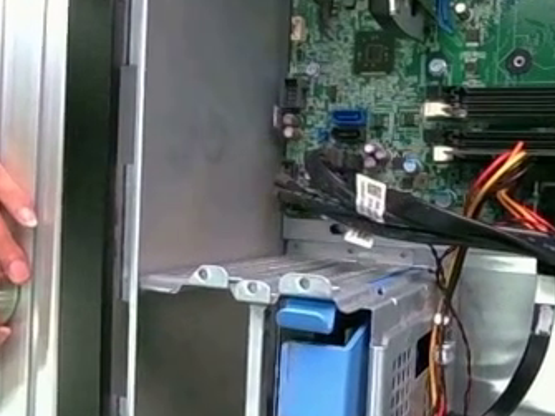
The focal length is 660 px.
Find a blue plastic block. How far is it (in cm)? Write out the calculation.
Pixel: (320, 377)
Edge pixels: (280, 376), (365, 380)
Apparent size = √((365 - 280)² + (380 - 376)²) = 85 px
Actual size ≈ 2.7 cm
Distance = focal length × actual size / apparent size = 660 × 2.7 / 85 = 21.0 cm
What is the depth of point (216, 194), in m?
0.297
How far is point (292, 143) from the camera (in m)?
0.353
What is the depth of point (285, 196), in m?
0.311
